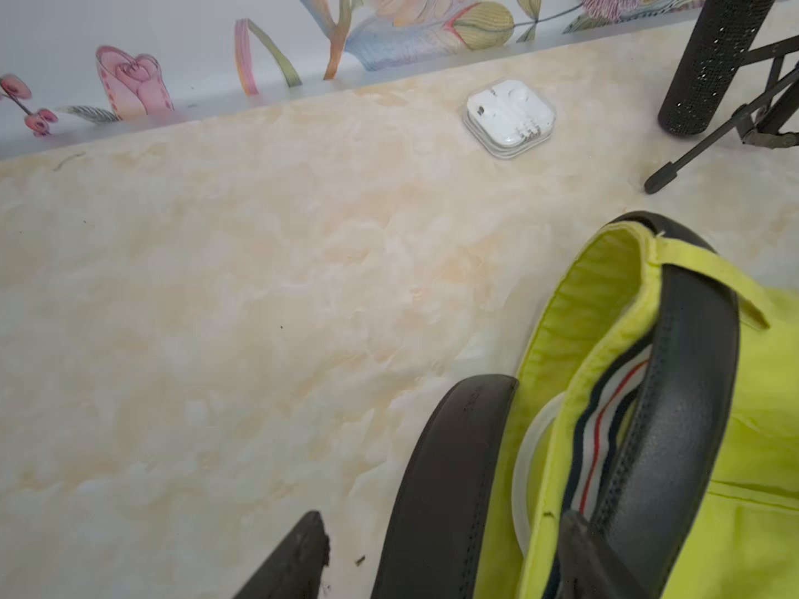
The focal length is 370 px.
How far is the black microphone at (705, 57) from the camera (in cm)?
24.9
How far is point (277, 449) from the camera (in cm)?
20.6
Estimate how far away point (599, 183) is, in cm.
28.4
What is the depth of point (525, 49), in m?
0.356
